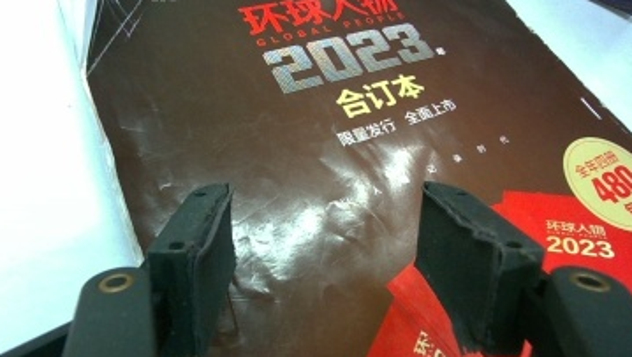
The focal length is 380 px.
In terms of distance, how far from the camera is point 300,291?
113 mm

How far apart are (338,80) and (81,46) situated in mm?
96

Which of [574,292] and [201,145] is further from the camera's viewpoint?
[201,145]

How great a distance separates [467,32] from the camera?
0.193 m

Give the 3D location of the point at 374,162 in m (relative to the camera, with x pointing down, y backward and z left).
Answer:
(-0.006, -0.142, -0.021)

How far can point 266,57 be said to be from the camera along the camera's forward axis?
156mm

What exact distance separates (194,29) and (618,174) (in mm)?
186

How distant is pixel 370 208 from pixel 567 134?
0.338 ft

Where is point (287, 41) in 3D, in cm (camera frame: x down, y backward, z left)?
(-5.9, -16.3, 1.2)

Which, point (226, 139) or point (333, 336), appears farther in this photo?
point (226, 139)

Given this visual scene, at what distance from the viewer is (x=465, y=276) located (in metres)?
0.080

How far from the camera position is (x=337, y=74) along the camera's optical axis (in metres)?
0.160

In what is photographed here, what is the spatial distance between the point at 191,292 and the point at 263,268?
0.049 meters

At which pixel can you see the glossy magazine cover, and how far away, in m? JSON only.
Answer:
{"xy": [345, 192], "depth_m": 0.134}

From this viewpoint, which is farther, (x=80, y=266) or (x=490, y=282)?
(x=80, y=266)

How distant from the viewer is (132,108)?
129 mm

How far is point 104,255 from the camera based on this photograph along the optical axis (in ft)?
0.366

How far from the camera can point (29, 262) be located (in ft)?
0.347
